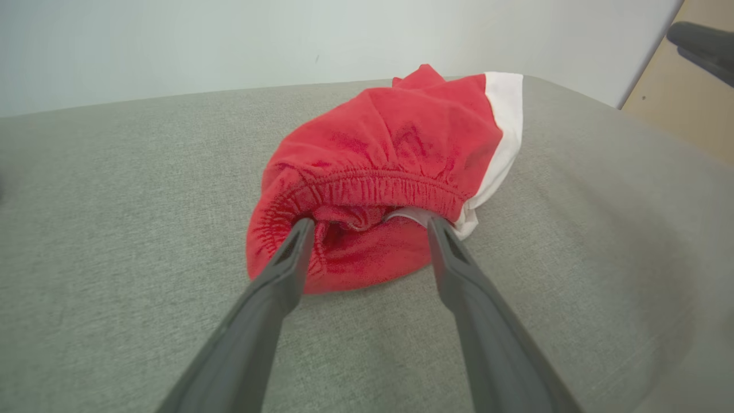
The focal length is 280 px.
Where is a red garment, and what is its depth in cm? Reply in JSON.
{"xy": [393, 152], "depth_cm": 14.5}
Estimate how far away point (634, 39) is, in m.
0.906
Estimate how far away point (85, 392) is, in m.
0.115
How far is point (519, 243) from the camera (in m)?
0.206
